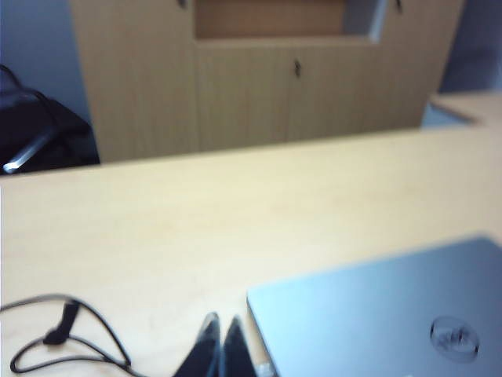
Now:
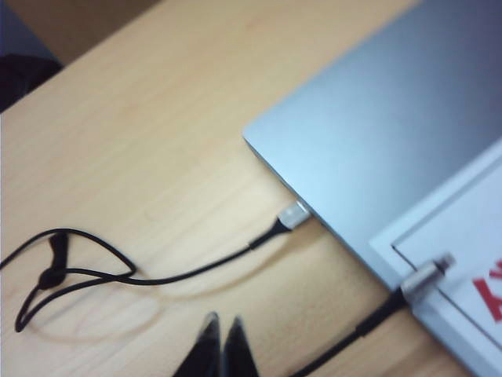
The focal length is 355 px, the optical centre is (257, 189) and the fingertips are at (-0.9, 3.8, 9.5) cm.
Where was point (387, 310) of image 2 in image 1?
out of view
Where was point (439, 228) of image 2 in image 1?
out of view
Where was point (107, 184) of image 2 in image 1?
[124, 279]
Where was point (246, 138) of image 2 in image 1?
[248, 296]
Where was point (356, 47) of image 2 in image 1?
[355, 266]
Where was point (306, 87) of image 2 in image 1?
[306, 278]
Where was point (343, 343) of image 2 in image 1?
out of view
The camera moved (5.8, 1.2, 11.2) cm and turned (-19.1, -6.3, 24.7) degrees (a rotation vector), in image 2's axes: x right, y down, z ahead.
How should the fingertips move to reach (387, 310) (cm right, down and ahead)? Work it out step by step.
Match in image 1: out of view, so can't triangulate
Depth ~ 15.5 cm
Right of the camera = (x - centre x) * depth / focal length = (387 - 257) * 15.5 / 355 = 5.7 cm
Down from the camera = (y - centre y) * depth / focal length = (310 - 189) * 15.5 / 355 = 5.3 cm
Offset = (right, down, depth) - fingertips = (5.7, 5.3, 15.5) - (-0.9, 3.8, 9.5) = (6.6, 1.5, 6.0) cm
Between the fingers? no
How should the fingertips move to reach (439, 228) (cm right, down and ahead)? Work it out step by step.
Match in image 1: out of view, so can't triangulate
Depth ~ 16.9 cm
Right of the camera = (x - centre x) * depth / focal length = (439 - 257) * 16.9 / 355 = 8.7 cm
Down from the camera = (y - centre y) * depth / focal length = (228 - 189) * 16.9 / 355 = 1.9 cm
Offset = (right, down, depth) - fingertips = (8.7, 1.9, 16.9) - (-0.9, 3.8, 9.5) = (9.6, -1.9, 7.4) cm
Between the fingers? no
